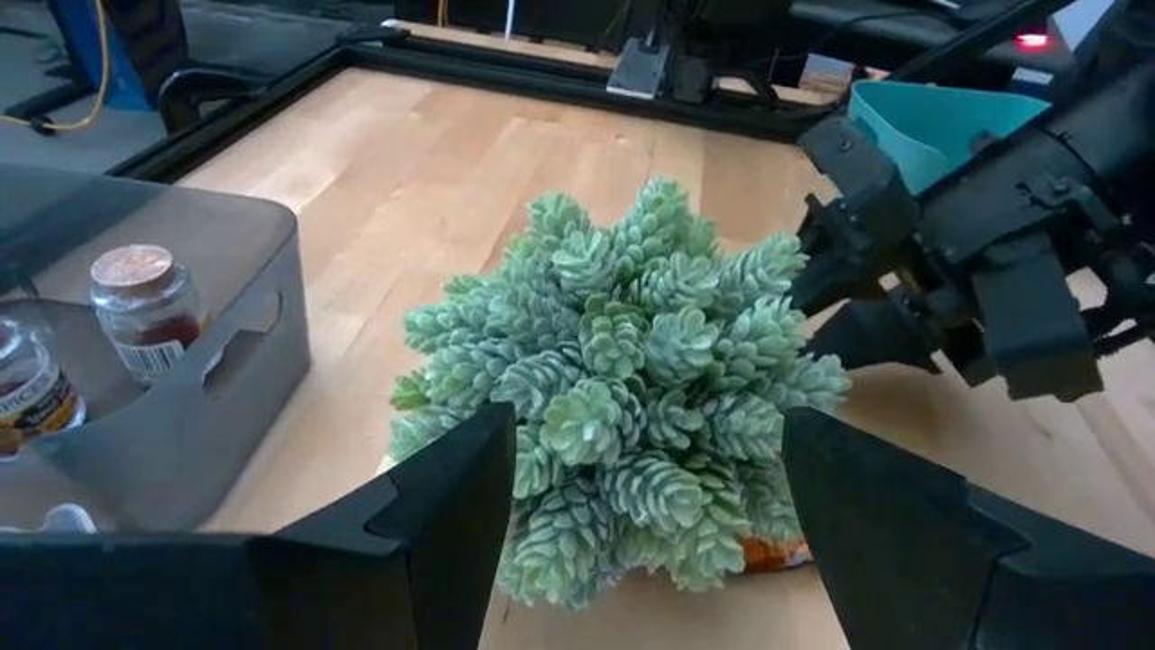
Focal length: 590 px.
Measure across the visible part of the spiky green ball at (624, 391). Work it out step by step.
Physical size ~ 13.6 cm
Edge pixels: (393, 424), (838, 361)
Apparent size = sqrt((838 - 393)**2 + (424 - 361)**2) = 449 px
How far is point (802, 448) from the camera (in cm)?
9.7
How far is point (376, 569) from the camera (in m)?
0.053
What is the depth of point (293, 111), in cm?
52.5
